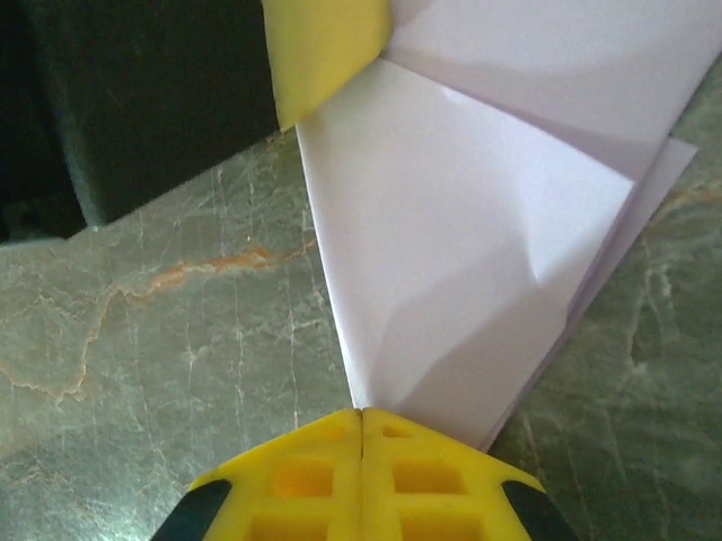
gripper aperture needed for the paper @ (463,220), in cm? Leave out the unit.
6.2
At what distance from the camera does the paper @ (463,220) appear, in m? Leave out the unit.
0.086
